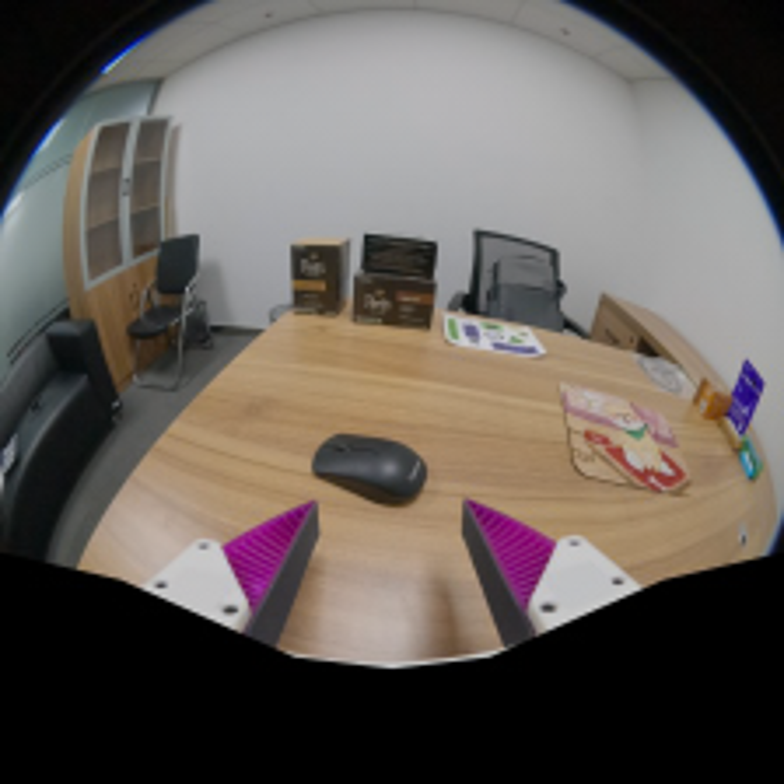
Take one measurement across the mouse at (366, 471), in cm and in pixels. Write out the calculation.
Physical span ≈ 5.2 cm
Edges: (359, 490), (381, 439)
Span in the image = √((381 − 359)² + (490 − 439)²) = 56 px
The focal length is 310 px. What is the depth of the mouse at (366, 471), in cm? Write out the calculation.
Depth = focal length × physical span ÷ span in the image = 310 × 5.2 ÷ 56 = 28.8 cm
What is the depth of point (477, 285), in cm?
123.9
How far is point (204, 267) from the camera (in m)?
1.763
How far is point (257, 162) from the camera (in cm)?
133.2
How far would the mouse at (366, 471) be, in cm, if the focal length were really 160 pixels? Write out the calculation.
Depth = focal length × physical span ÷ span in the image = 160 × 5.2 ÷ 56 = 14.9 cm
